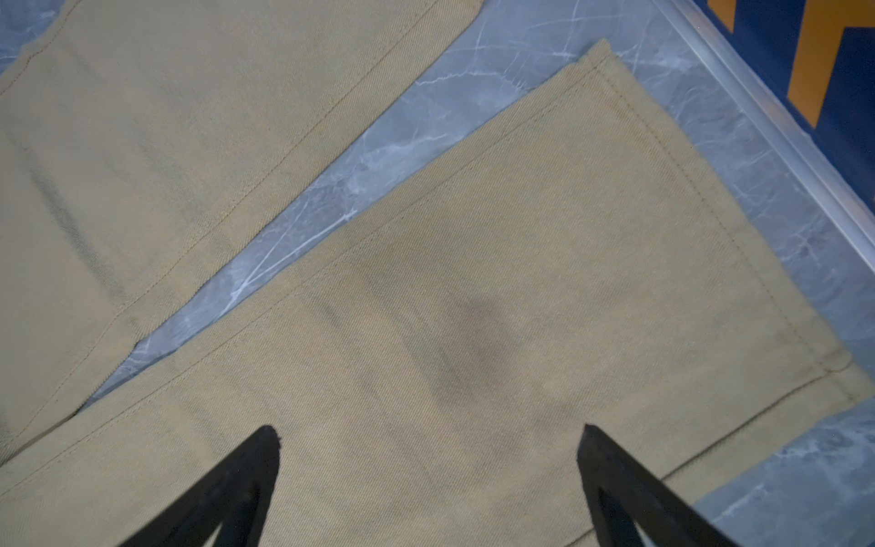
Looking at this frame, should the TCP go left to align with the cloth @ 560,286? Reply YES or NO.
Answer: NO.
What is the depth gap between the gripper fingertips and the cloth @ 560,286, along the approach direction only (cm)? A rough figure will do.
Answer: 10 cm.
